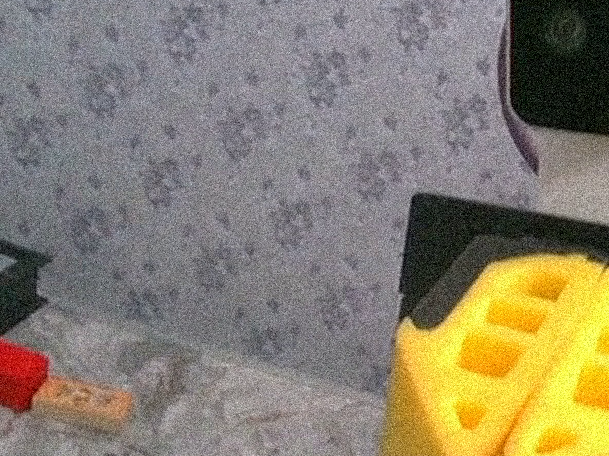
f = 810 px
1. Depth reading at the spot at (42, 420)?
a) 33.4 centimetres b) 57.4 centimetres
b)
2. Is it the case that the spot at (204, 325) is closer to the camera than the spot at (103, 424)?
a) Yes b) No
b)
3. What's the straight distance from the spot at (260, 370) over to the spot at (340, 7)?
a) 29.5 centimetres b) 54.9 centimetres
a)
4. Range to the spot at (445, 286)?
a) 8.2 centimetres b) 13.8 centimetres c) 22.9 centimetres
b)
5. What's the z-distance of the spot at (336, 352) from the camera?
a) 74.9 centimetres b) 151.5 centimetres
a)
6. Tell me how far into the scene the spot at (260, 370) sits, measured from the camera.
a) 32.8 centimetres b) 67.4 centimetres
b)
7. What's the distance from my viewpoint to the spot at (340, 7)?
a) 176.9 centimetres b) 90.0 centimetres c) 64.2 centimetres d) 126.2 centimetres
c)
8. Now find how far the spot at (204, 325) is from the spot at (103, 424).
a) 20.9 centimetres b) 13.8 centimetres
a)
